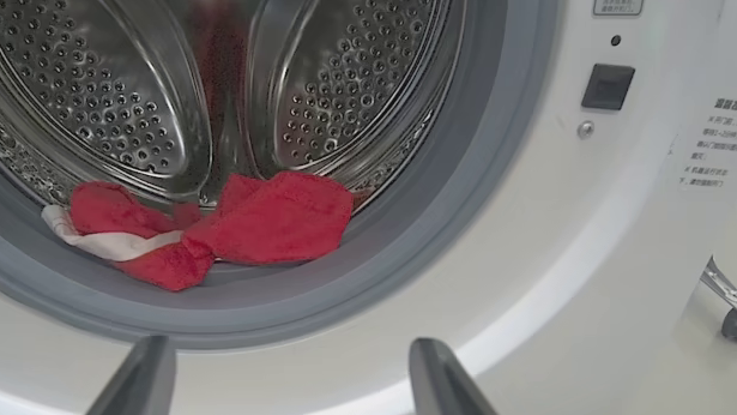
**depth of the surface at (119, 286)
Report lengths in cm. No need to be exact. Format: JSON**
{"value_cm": 31}

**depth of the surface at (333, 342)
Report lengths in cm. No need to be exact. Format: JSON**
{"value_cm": 33}

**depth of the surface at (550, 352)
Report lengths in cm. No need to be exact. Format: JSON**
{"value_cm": 35}

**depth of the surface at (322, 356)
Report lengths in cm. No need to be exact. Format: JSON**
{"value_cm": 34}

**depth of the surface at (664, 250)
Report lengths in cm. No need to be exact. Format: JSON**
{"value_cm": 33}

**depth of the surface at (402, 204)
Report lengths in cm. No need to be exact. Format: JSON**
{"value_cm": 32}

